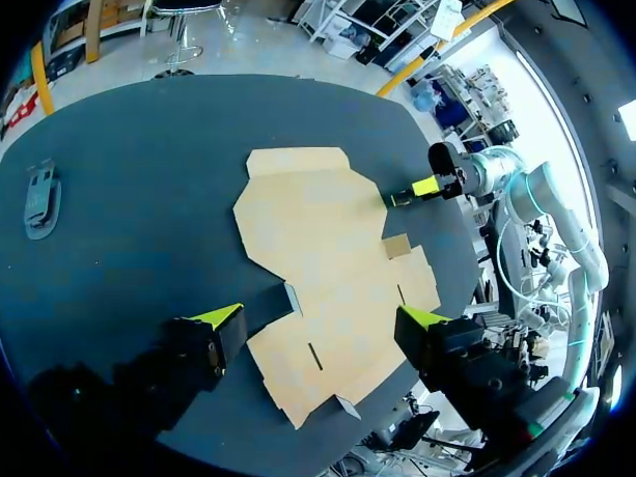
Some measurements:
Which object, the spot at (158,106) or the spot at (240,327), has more distance to the camera? Answer in a sentence.
Looking at the spot at (158,106) and the spot at (240,327), the one further back is the spot at (158,106).
How far into the scene is the spot at (303,156), counting from the camera, in cm? Answer in a sentence.
The camera is separated from the spot at (303,156) by 32.4 centimeters.
Of the two, the spot at (433,92) and the spot at (418,397), which one is farther back? Answer in a sentence.
Between the spot at (433,92) and the spot at (418,397), the object deeper in the scene is the spot at (433,92).
How far do you reckon the spot at (149,302) is from the spot at (433,92), in cm? Answer in a sentence.
The Euclidean distance from the spot at (149,302) to the spot at (433,92) measures 398.8 centimeters.
Please verify whether the lens is less than 14 centimeters from the spot at (367,377). True or false?
false
What's the depth to the spot at (149,302), in cm? Answer in a sentence.
The distance between the lens and the spot at (149,302) is 17.3 centimeters.
